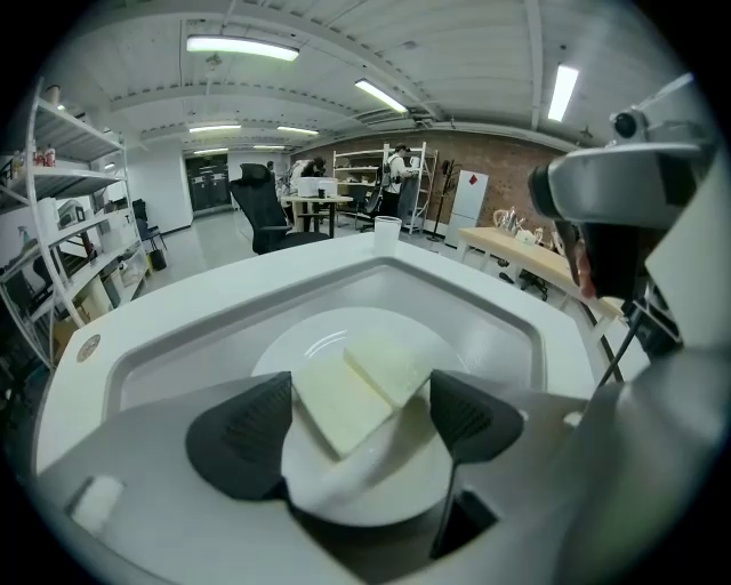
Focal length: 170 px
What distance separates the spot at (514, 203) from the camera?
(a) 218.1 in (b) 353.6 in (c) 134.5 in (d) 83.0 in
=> d
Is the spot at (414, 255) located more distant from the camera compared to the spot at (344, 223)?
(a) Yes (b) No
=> b
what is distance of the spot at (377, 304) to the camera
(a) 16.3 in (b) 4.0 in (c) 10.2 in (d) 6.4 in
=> d
